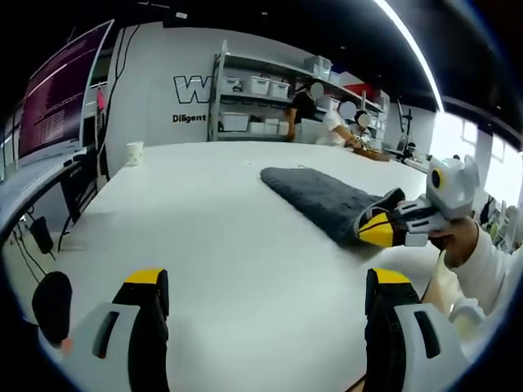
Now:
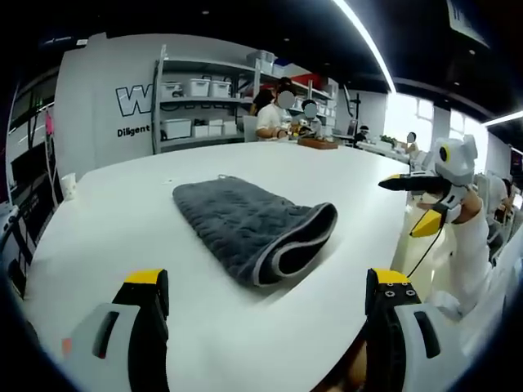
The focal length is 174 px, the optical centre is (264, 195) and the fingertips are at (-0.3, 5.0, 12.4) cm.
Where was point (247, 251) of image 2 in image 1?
[348, 220]
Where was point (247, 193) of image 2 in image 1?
[332, 182]
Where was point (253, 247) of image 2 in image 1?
[354, 218]
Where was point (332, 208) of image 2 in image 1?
[401, 192]
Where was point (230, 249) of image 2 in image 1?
[335, 218]
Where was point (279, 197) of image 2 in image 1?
[358, 189]
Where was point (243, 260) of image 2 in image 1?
[347, 227]
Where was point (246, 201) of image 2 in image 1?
[334, 187]
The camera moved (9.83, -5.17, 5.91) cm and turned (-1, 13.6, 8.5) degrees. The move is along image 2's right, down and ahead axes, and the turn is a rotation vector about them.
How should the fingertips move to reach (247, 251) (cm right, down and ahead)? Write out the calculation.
In image 1: (348, 220)
Lens distortion: too large to triangulate
Estimated depth ≈ 21.0 cm
Right of the camera ≈ -2.2 cm
Down from the camera ≈ 7.1 cm
From the fingertips = (right, down, depth) − fingertips = (-2.2, 7.1, 21.0) − (-0.3, 5.0, 12.4) = (-1.9, 2.1, 8.6) cm
Between the fingers? no
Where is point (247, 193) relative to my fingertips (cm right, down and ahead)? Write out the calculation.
In image 1: (332, 182)
Lens distortion: too large to triangulate
Estimated depth ≈ 38.1 cm
Right of the camera ≈ -3.9 cm
Down from the camera ≈ -0.4 cm
From the fingertips = (right, down, depth) − fingertips = (-3.9, -0.4, 38.1) − (-0.3, 5.0, 12.4) = (-3.6, -5.4, 25.7) cm
Between the fingers? no
